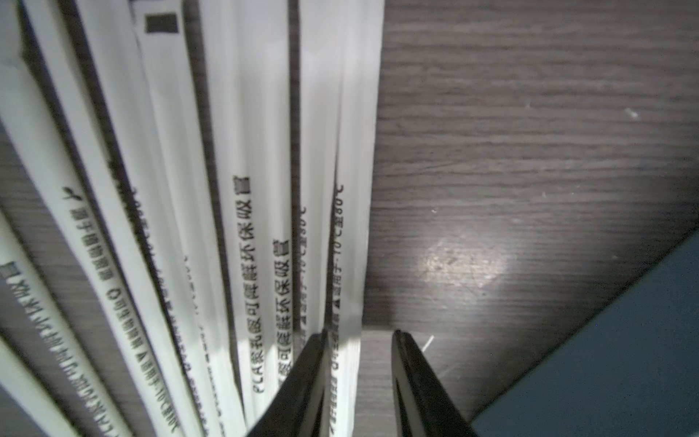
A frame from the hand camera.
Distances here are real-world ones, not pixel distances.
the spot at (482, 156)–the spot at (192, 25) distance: 4 inches.
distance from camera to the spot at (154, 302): 4 inches.
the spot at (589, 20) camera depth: 3 inches.
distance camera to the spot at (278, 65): 3 inches.
